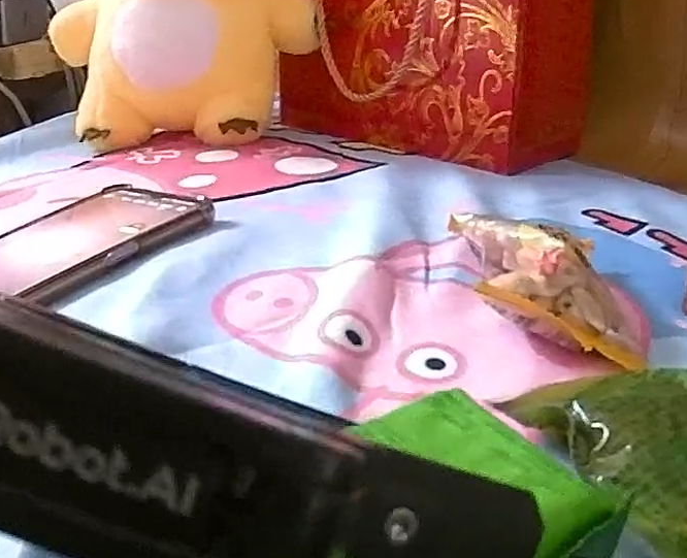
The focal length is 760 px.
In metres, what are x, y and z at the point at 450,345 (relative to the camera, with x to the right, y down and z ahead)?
(0.035, 0.022, 0.254)

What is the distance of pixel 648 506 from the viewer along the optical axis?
0.165 metres

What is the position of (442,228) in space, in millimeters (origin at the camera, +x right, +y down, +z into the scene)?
(45, -24, 355)

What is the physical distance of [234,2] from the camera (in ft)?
1.597

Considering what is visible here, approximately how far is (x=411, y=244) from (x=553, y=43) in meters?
0.217

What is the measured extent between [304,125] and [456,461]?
0.434 m

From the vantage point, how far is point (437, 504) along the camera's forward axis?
98mm

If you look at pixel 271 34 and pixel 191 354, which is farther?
pixel 271 34

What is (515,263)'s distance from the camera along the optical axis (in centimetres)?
27.7

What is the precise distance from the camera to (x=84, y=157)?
0.497 m

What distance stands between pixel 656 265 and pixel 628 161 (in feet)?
0.685

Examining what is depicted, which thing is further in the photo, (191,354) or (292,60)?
(292,60)

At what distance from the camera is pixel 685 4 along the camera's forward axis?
1.488 ft

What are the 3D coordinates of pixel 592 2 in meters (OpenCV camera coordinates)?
(0.169, -0.200, 0.499)

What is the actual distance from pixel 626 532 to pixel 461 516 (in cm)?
8.3

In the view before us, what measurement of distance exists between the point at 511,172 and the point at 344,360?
0.269 meters

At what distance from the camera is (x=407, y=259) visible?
12.51 inches

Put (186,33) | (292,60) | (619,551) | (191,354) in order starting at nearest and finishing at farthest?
(619,551)
(191,354)
(186,33)
(292,60)

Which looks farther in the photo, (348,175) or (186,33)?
(186,33)

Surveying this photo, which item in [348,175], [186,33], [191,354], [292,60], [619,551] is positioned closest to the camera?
[619,551]

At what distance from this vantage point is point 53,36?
0.516 m

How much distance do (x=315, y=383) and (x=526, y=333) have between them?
3.17 inches

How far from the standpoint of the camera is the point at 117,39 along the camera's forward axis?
0.488 m
